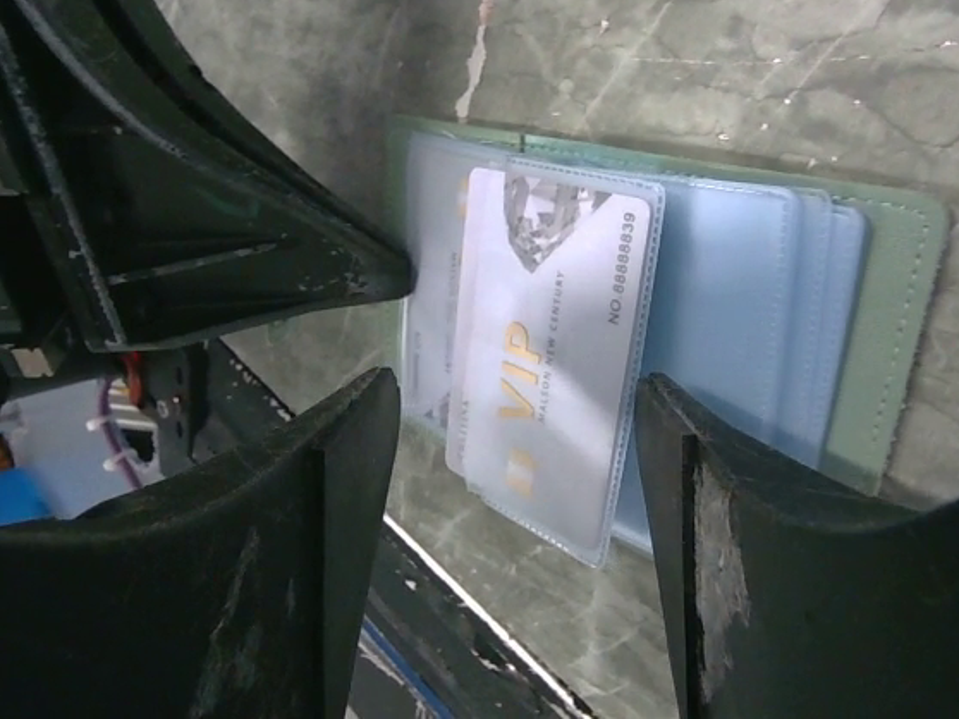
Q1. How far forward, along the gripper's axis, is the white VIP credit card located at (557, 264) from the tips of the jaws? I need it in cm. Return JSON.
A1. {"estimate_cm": 2.4}

